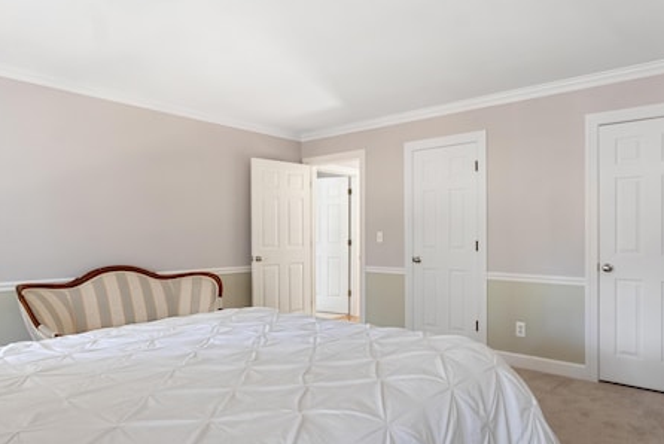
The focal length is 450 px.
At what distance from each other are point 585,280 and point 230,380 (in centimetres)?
296

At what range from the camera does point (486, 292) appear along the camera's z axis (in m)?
3.92

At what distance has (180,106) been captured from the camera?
4291 millimetres

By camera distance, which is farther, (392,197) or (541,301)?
(392,197)

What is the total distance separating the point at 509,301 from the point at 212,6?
3094mm

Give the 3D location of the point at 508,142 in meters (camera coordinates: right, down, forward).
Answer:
(1.53, -0.69, 3.82)

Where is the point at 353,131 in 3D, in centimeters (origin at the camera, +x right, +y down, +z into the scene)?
(25, -96, 492)

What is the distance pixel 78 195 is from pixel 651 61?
4303mm

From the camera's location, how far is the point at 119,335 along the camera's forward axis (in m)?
2.36

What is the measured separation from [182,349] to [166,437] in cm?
94

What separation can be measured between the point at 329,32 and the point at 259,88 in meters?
1.18

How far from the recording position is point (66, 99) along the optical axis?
3.68 meters

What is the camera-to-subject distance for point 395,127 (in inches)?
181

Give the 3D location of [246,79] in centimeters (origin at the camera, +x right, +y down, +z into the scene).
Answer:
(-63, -107, 360)

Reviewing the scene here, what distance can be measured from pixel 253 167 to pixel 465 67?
2.31 metres

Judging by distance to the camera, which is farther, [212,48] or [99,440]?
[212,48]

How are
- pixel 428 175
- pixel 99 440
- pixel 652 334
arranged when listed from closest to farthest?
pixel 99 440
pixel 652 334
pixel 428 175

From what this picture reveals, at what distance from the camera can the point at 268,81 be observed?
3.61 metres

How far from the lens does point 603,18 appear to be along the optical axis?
2.46m

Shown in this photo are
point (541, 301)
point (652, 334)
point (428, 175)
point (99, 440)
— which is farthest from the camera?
point (428, 175)

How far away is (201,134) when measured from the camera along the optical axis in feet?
14.7

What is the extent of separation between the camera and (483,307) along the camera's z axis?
3929mm

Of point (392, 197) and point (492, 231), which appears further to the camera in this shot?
point (392, 197)
